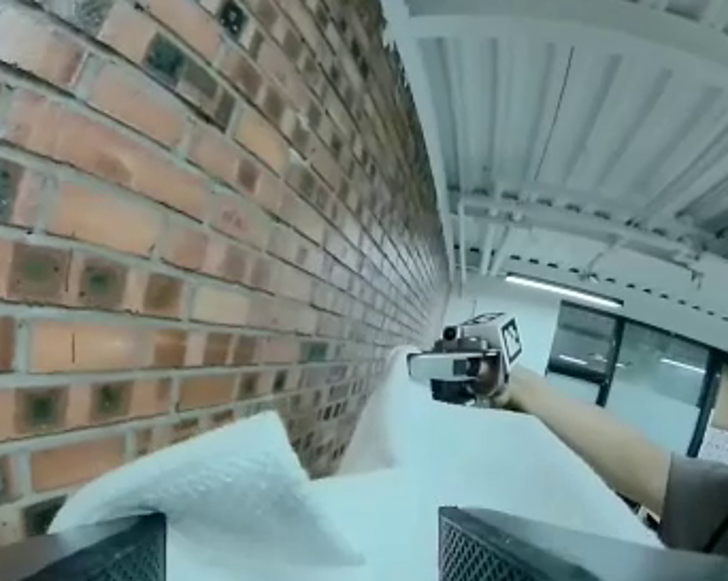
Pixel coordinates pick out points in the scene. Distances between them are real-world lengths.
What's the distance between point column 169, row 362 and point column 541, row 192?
262 cm
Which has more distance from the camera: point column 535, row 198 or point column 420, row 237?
point column 535, row 198
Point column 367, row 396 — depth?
127 cm
